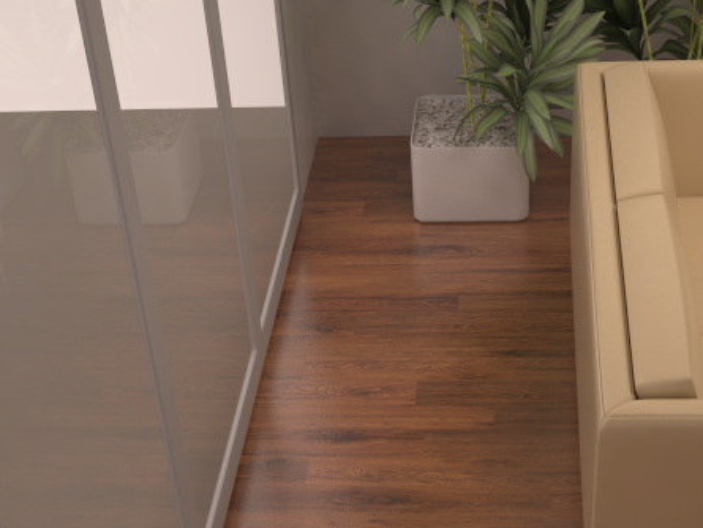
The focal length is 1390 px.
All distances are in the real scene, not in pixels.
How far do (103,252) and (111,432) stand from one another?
37 cm

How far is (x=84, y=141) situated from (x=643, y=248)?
1421 mm

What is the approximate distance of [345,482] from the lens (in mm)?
4001

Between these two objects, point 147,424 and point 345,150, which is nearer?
point 147,424

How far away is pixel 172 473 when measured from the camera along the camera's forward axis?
10.9 ft

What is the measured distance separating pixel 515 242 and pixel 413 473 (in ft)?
4.28

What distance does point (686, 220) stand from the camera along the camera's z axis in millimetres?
4322

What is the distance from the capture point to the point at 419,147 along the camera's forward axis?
5048 mm

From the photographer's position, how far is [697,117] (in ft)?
14.3

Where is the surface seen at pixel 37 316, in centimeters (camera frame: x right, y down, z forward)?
(-54, 9, 242)

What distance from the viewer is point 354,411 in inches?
169

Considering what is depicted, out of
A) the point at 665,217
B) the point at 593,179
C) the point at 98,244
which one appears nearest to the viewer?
the point at 98,244

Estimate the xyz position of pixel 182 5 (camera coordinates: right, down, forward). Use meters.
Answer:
(-0.42, -0.63, 3.51)

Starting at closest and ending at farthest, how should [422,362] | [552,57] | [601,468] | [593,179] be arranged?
[601,468] → [593,179] → [422,362] → [552,57]

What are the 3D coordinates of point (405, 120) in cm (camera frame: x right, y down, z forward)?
(22, -58, 578)

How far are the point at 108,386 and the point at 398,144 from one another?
3094 mm

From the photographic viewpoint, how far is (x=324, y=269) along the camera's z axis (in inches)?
196

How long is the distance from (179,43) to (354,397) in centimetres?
136

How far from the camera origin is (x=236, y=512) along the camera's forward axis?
12.9ft

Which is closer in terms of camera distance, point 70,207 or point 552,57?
point 70,207

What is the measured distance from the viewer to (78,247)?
2651mm

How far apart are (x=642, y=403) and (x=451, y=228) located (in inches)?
89.4
